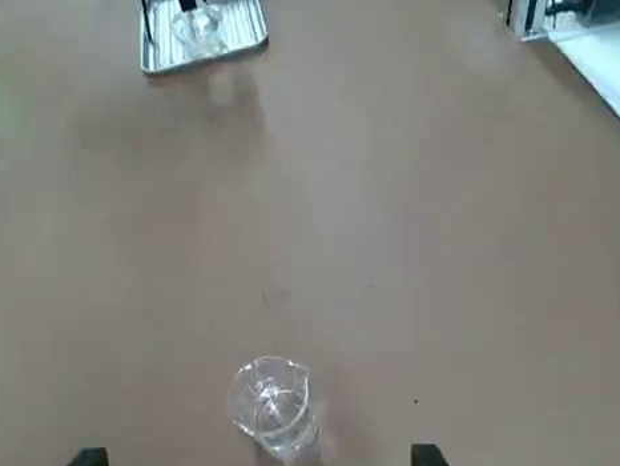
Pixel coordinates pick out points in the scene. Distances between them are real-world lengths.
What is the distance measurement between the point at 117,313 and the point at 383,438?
0.954 feet

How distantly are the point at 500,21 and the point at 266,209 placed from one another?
0.438 metres

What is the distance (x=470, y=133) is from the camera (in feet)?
1.979

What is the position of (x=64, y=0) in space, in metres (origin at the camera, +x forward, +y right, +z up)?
(1.024, -0.484, 0.456)

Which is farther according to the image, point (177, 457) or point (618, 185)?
point (618, 185)

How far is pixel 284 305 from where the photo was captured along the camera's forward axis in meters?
0.490

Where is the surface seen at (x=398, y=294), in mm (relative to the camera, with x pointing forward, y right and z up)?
(480, 82, -58)

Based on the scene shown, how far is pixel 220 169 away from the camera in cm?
63.0

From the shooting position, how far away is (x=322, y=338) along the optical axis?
462 mm

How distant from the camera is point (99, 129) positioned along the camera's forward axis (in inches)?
28.47

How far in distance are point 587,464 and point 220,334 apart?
31.5 cm

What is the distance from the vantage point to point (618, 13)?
70.7 centimetres

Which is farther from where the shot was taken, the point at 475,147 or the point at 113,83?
the point at 113,83

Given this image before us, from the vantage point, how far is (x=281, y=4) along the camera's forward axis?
0.867m

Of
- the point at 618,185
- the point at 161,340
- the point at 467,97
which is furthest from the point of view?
the point at 467,97

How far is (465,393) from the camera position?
16.18 inches

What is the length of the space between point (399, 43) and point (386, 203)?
30.2cm

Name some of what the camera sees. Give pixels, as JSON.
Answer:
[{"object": "beaker", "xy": [272, 406]}]
